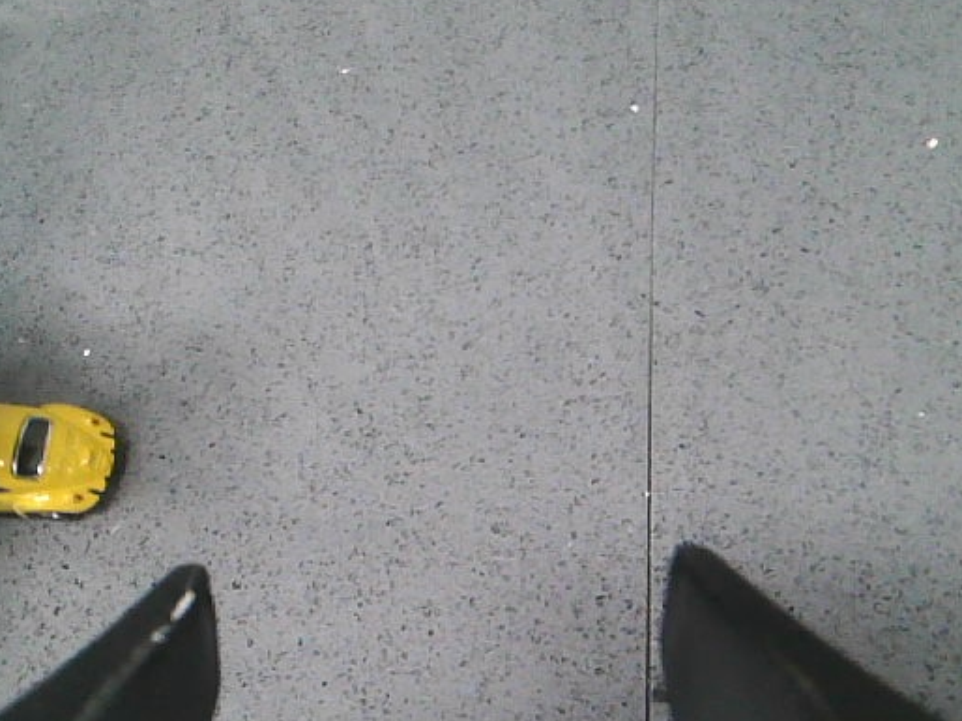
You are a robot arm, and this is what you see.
In this image, is the beetle seen at (x=2, y=456) less than 600 millimetres from the tips of the fingers? Return JSON.
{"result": true}
